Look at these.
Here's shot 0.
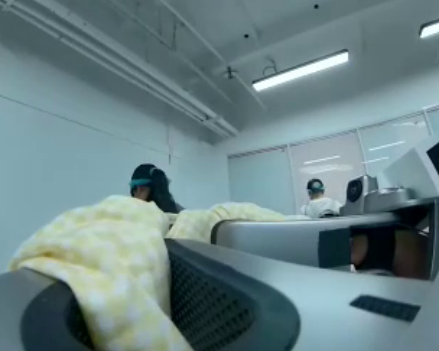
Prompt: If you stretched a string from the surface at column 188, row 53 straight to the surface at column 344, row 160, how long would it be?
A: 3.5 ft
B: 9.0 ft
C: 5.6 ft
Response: B

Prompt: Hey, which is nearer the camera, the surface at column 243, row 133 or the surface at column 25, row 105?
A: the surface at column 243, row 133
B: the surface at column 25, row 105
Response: B

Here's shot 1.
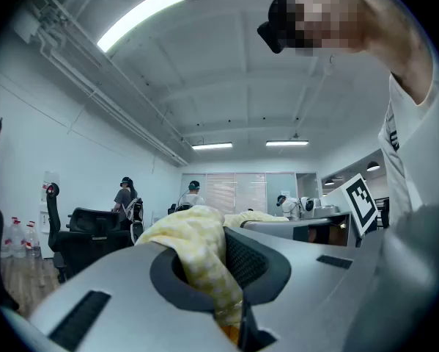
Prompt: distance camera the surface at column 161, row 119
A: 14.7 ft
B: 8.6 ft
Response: B

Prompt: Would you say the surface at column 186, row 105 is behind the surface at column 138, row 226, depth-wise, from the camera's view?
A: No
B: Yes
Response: B

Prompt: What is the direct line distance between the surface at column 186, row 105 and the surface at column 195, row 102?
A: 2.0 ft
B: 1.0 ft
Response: B

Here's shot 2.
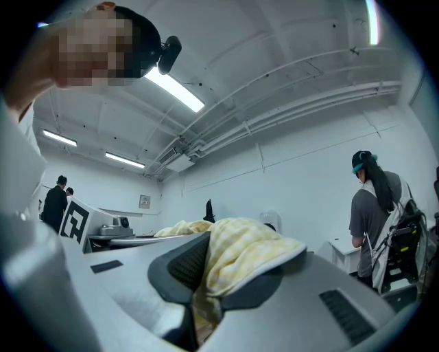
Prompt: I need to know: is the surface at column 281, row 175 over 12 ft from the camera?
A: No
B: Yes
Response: A

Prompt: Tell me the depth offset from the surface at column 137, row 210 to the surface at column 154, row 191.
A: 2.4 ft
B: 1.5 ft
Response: A

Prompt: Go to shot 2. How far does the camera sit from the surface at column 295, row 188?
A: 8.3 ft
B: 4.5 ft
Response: B

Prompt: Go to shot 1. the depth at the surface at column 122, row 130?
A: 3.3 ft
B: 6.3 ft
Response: B

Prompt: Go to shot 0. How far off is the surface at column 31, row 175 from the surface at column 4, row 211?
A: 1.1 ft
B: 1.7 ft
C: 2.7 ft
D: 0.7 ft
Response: A

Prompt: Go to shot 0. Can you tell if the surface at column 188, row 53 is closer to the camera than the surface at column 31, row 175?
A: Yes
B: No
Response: B

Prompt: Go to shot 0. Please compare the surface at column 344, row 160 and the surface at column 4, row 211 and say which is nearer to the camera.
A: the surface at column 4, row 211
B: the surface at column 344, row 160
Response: A

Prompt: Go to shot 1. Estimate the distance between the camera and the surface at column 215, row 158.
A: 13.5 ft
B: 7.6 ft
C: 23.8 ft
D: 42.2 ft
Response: A

